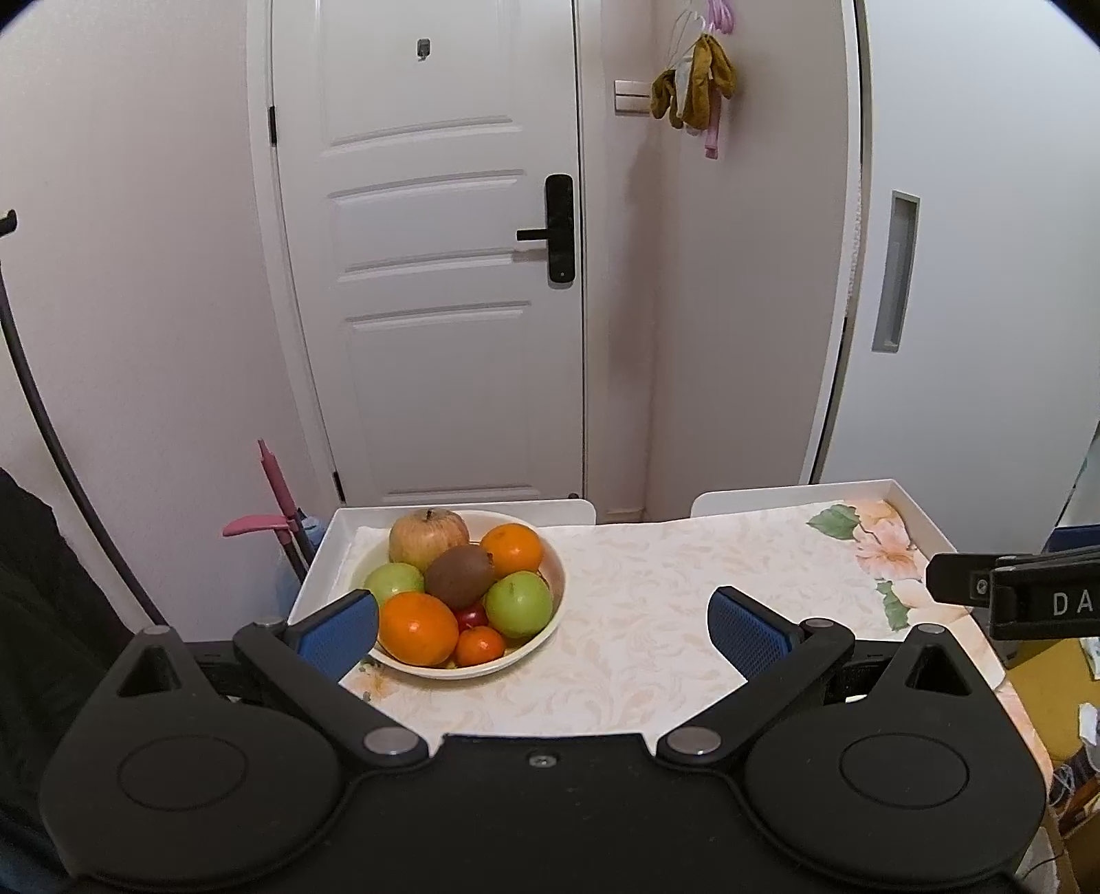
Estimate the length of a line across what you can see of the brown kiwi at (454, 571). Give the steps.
Actual size: about 4.6 cm
Edge pixels: (442, 555), (477, 601)
Size in pixels = sqrt((477 - 442)^2 + (601 - 555)^2) = 58 px
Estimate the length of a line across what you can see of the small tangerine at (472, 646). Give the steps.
Actual size: about 3.9 cm
Edge pixels: (454, 650), (504, 641)
Size in pixels = sqrt((504 - 454)^2 + (650 - 641)^2) = 51 px
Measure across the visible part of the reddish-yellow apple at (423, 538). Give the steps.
Actual size: about 7.5 cm
Edge pixels: (389, 560), (459, 515)
Size in pixels = sqrt((459 - 389)^2 + (560 - 515)^2) = 83 px
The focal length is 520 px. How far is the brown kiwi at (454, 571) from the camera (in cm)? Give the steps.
Distance = focal length * actual size / size in pixels = 520 * 4.6 / 58 = 41.2 cm
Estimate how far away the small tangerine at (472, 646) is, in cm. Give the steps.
Distance = focal length * actual size / size in pixels = 520 * 3.9 / 51 = 39.8 cm
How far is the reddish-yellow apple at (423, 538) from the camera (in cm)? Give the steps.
Distance = focal length * actual size / size in pixels = 520 * 7.5 / 83 = 47.0 cm
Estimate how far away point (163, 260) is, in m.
0.706
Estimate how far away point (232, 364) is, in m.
1.002
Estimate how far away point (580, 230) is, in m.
1.150
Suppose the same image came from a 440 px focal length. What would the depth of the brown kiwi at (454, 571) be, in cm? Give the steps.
Distance = focal length * actual size / size in pixels = 440 * 4.6 / 58 = 34.9 cm
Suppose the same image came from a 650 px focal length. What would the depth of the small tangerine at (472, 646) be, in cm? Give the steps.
Distance = focal length * actual size / size in pixels = 650 * 3.9 / 51 = 49.7 cm
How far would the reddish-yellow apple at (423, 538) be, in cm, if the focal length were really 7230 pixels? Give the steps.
Distance = focal length * actual size / size in pixels = 7230 * 7.5 / 83 = 653.3 cm
